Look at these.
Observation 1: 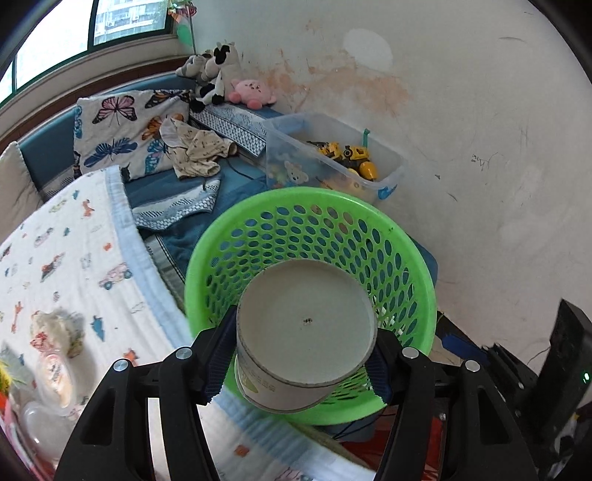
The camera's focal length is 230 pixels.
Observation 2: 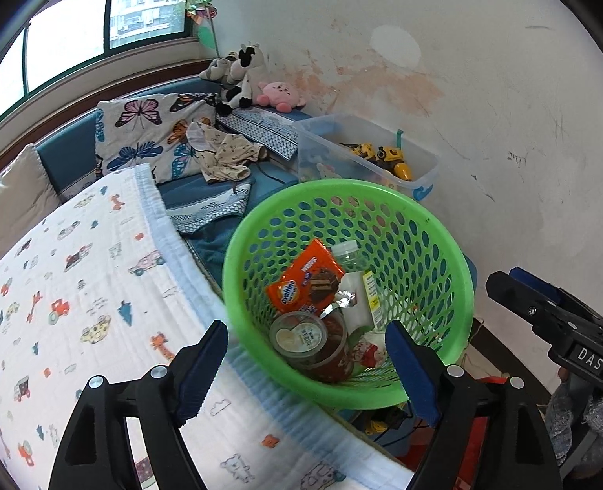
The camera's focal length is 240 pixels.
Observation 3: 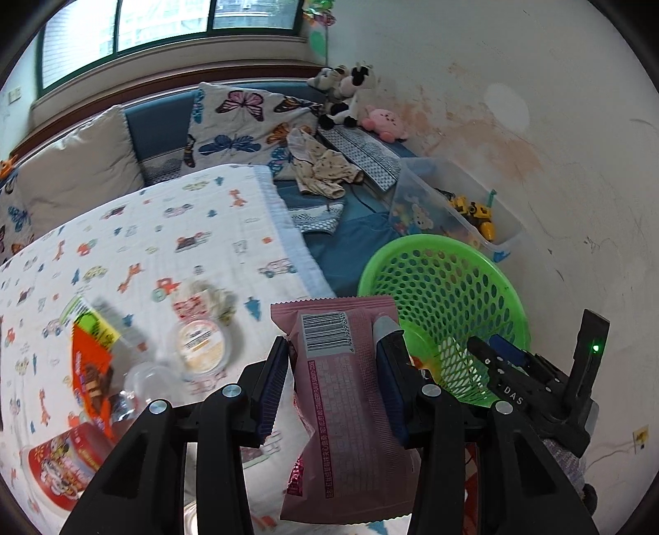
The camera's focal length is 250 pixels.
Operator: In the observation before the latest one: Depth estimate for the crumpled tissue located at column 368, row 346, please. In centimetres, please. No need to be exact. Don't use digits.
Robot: thirty-one centimetres
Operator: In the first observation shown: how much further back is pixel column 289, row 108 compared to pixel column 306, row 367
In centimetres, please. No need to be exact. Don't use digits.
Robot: eighty-two centimetres
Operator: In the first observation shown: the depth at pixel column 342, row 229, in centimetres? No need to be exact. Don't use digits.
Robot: thirty-three centimetres
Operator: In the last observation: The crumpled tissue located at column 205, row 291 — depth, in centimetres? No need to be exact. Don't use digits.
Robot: twenty-four centimetres
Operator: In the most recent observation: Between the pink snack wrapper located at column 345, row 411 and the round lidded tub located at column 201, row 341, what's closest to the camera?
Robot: the pink snack wrapper
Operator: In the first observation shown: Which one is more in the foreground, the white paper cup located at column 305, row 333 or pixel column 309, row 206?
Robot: the white paper cup located at column 305, row 333
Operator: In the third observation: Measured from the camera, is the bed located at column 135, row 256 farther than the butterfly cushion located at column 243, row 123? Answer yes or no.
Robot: no
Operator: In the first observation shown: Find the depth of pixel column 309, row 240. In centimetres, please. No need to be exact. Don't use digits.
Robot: thirty-six centimetres
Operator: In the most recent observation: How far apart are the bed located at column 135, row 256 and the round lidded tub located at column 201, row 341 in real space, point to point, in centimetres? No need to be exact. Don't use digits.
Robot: twenty centimetres
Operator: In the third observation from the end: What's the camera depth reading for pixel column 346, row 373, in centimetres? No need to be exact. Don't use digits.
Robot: six centimetres
